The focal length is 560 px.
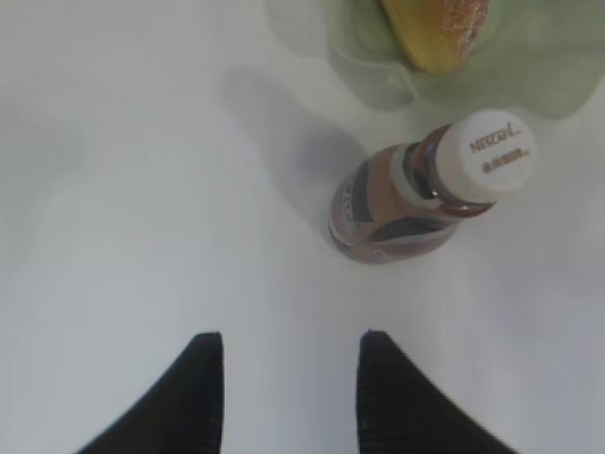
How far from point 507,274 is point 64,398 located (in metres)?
0.285

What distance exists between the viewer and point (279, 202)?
1.165 feet

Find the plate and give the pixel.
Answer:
[553,51]

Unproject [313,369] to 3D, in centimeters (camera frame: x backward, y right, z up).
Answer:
(-34.3, 0.7, -8.7)

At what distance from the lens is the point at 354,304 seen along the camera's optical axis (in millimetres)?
354

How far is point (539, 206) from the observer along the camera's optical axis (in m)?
0.386

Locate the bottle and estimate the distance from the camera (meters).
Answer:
(428, 193), 0.226 meters

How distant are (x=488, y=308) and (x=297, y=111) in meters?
0.178

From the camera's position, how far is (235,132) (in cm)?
35.7

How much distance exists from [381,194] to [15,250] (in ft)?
0.710

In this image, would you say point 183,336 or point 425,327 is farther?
point 425,327

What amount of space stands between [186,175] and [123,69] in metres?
0.079

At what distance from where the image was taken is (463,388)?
0.358 m

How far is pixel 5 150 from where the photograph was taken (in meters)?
0.331

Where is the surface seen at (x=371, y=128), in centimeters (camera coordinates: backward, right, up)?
(-37.3, 4.6, 6.5)

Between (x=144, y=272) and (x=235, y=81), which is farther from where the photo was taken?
(x=235, y=81)

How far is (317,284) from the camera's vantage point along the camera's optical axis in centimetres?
35.1

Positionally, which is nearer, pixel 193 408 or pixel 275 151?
pixel 193 408

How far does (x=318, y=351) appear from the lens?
34.5 centimetres
